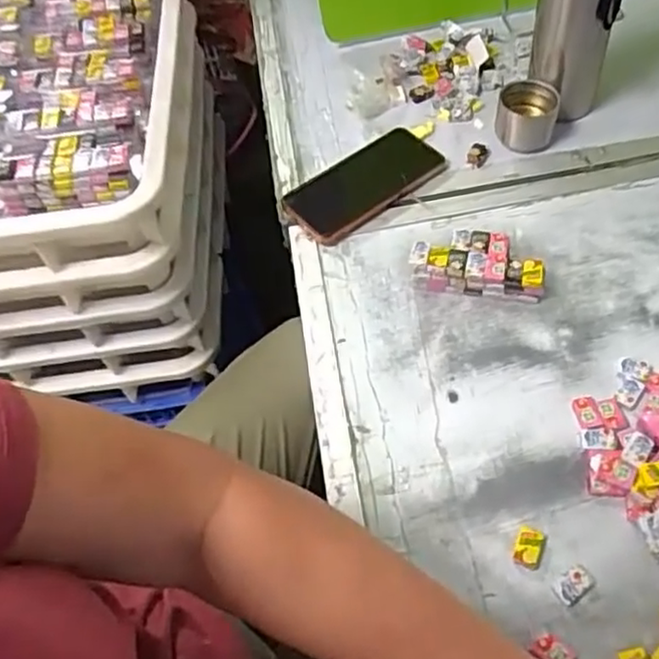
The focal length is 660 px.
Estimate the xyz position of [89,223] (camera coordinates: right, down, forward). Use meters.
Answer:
(-0.207, -0.093, 0.602)

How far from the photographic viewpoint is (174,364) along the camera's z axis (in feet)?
2.611

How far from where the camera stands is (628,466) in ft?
1.560

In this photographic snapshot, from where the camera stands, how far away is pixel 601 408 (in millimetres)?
512

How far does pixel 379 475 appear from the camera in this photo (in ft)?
1.714

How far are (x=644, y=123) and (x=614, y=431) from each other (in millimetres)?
371

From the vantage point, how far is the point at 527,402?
0.534 m

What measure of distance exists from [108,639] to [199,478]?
8.1cm

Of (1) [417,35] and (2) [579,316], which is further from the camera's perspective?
(1) [417,35]

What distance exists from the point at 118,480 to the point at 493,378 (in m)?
0.335

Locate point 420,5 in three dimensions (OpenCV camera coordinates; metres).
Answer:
(0.116, -0.409, 0.812)

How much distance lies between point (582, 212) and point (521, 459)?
27.0cm

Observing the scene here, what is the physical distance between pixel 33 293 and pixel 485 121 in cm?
49.1

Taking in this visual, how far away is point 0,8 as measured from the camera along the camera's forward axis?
78.6 centimetres

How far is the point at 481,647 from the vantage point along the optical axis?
14.11 inches

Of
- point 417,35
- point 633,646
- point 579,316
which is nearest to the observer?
point 633,646

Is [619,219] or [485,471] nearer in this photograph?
[485,471]

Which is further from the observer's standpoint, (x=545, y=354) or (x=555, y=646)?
(x=545, y=354)

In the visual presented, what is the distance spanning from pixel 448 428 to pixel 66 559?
12.41 inches

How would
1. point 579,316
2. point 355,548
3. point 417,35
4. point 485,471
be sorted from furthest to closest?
point 417,35, point 579,316, point 485,471, point 355,548

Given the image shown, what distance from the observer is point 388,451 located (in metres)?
0.532

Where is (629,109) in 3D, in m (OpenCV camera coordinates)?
(0.332, -0.244, 0.693)

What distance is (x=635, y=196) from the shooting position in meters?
0.633
